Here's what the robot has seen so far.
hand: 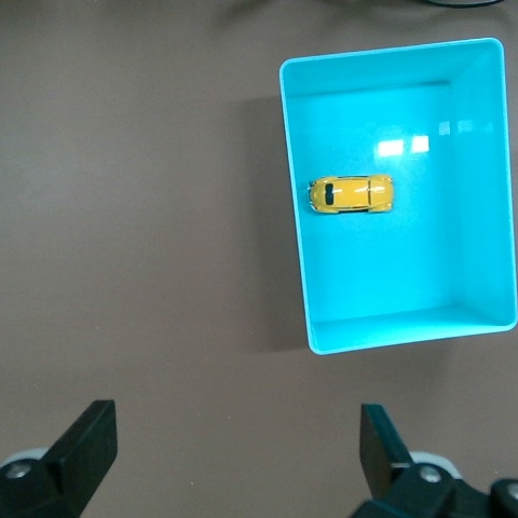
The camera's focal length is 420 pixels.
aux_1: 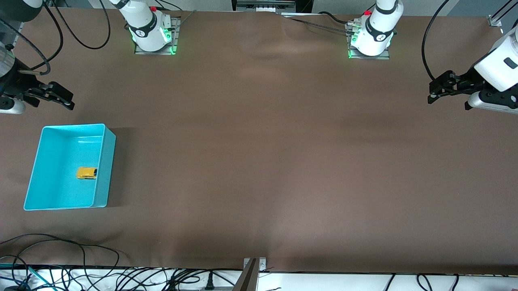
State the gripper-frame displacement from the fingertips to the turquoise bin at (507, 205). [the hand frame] right by 268 millimeters, up by 86 millimeters and forward by 288 millimeters
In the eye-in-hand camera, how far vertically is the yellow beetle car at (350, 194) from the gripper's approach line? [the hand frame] up by 99 millimeters
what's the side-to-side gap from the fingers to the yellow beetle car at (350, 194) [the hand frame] right by 114 millimeters
